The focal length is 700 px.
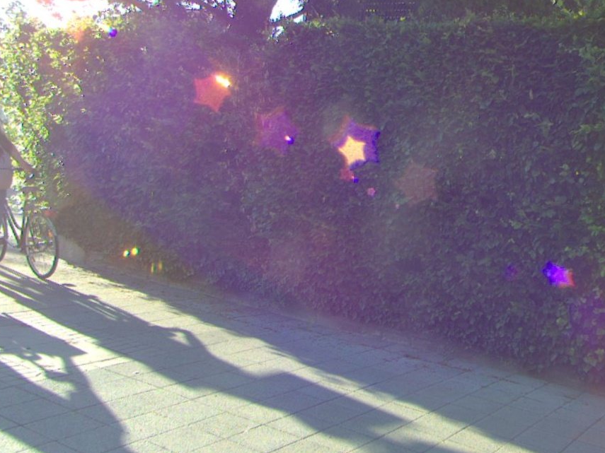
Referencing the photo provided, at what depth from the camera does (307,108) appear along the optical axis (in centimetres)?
672

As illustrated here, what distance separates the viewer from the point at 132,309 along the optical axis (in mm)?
7051

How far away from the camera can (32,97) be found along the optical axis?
9943mm

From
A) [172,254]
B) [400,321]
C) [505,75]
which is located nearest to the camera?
[505,75]

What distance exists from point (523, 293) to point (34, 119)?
648 cm

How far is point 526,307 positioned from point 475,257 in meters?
0.59

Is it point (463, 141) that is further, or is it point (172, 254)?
point (172, 254)

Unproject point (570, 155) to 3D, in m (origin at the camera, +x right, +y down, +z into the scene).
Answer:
(2.09, -0.54, 5.21)

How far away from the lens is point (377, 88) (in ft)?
20.7

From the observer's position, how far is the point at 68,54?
889 cm

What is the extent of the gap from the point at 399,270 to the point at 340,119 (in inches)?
57.4

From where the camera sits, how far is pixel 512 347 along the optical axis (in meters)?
5.64

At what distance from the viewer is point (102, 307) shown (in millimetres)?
7043

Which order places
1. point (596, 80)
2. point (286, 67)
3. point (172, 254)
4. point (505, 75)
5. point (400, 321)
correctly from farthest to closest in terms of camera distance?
1. point (172, 254)
2. point (286, 67)
3. point (400, 321)
4. point (505, 75)
5. point (596, 80)

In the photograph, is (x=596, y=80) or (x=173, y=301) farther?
(x=173, y=301)

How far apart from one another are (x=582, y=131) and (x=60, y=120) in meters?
6.25

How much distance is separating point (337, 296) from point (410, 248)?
96 centimetres

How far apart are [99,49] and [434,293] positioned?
4.91 metres

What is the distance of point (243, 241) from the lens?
26.1 feet

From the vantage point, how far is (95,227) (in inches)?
361

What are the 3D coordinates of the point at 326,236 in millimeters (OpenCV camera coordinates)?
(243, 92, 6704)

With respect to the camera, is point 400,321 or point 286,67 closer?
point 400,321

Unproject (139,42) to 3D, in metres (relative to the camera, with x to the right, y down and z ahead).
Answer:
(-1.77, -1.98, 8.23)
